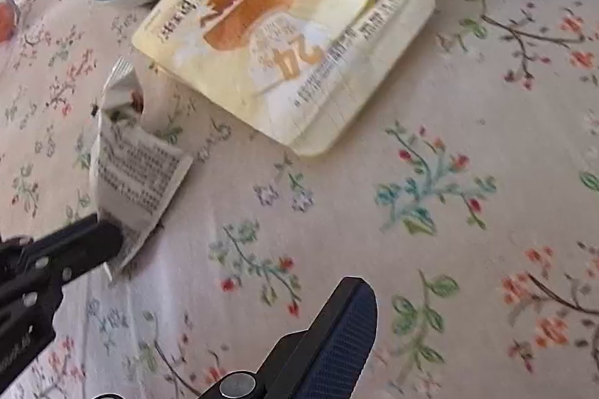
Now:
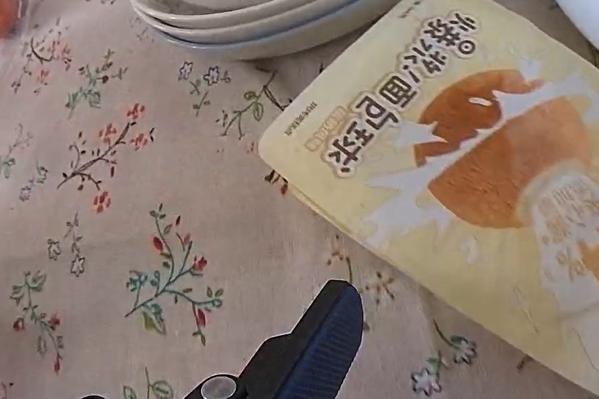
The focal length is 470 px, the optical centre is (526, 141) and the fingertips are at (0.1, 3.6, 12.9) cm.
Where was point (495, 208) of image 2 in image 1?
[232, 39]
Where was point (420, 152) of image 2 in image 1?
[203, 20]
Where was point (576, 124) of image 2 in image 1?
out of view
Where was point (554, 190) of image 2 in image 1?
[265, 24]
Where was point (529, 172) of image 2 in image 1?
[254, 17]
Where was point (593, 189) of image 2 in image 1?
[289, 20]
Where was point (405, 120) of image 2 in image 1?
[199, 6]
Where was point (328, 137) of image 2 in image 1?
[162, 24]
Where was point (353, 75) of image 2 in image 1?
out of view
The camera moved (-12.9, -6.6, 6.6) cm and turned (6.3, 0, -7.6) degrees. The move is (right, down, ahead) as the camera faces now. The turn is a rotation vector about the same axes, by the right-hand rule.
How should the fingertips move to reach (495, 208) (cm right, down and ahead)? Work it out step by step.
In image 1: (232, 39)
Lens distortion: too large to triangulate
Depth by eye ≈ 13.4 cm
Right of the camera = (x − centre x) × depth / focal length = (495 − 526) × 13.4 / 470 = -0.9 cm
Down from the camera = (y − centre y) × depth / focal length = (208 − 141) × 13.4 / 470 = 1.9 cm
Offset = (right, down, depth) − fingertips = (-0.9, 1.9, 13.4) − (0.1, 3.6, 12.9) = (-1.0, -1.7, 0.5) cm
Between the fingers? maybe
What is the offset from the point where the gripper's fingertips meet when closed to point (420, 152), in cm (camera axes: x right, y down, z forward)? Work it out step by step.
In image 1: (203, 20)
Lens distortion: too large to triangulate
Depth by eye ≈ 13.9 cm
Right of the camera = (x − centre x) × depth / focal length = (420 − 526) × 13.9 / 470 = -3.1 cm
Down from the camera = (y − centre y) × depth / focal length = (152 − 141) × 13.9 / 470 = 0.3 cm
Offset = (right, down, depth) − fingertips = (-3.1, 0.3, 13.9) − (0.1, 3.6, 12.9) = (-3.2, -3.3, 1.0) cm
Between the fingers? no
